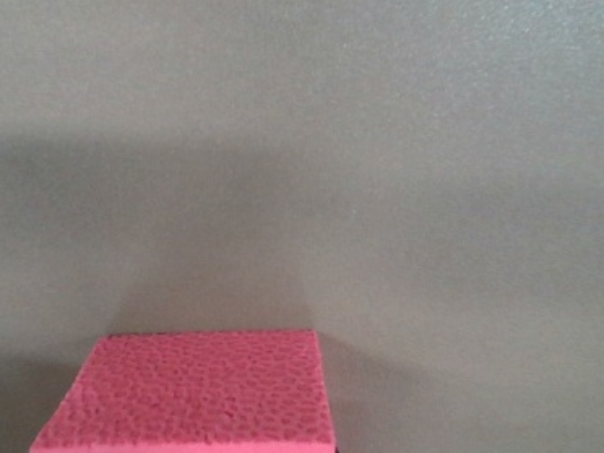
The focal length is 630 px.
the depth at pixel column 541, row 161? (in inches)
Answer: 6.5 inches
Let me know the depth of pixel column 374, row 280. (in inches)
Answer: 6.7 inches
From the camera, how far is pixel column 268, row 94? (in inches)
Answer: 6.3 inches
Along the viewing direction, how far away is pixel column 189, row 49? (in inches)
Answer: 6.2 inches
distance from camera to pixel column 59, row 307? (in inches)
Answer: 6.7 inches
